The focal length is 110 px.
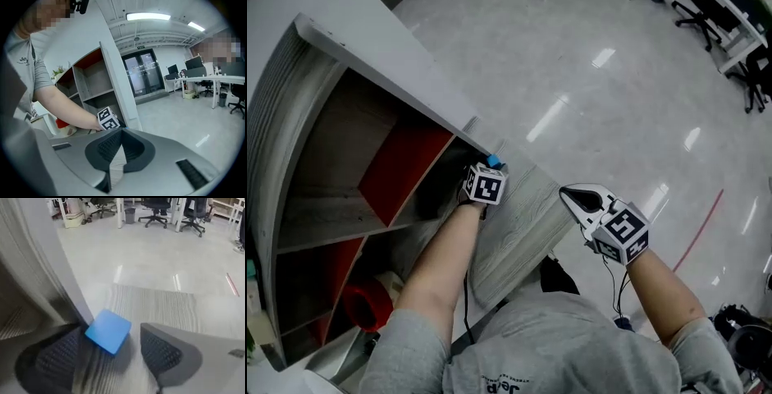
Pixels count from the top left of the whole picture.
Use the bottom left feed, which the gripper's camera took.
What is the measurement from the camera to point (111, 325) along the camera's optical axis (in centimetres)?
10.1

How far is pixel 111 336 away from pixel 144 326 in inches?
1.16

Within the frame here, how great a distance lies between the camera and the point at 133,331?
123 millimetres

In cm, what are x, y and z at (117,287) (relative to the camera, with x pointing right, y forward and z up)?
(-0.7, 16.3, 1.2)

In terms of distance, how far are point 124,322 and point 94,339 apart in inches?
1.31

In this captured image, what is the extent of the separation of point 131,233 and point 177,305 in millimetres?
1508

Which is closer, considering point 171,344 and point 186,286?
point 171,344

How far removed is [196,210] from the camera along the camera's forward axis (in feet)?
4.255

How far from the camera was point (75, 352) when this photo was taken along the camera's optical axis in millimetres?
83

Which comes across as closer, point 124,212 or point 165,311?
point 165,311

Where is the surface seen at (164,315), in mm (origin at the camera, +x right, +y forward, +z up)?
(51, 135, -25)

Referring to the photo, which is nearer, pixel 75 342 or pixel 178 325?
pixel 75 342

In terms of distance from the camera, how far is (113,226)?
1.498 metres

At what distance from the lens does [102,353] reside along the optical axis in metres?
0.107

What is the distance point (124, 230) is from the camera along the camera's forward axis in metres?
1.423

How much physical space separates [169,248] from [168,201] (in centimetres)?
124.0

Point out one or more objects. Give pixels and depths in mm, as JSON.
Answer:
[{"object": "small blue block", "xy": [109, 331], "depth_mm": 97}]

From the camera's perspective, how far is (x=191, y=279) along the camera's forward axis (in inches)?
36.53
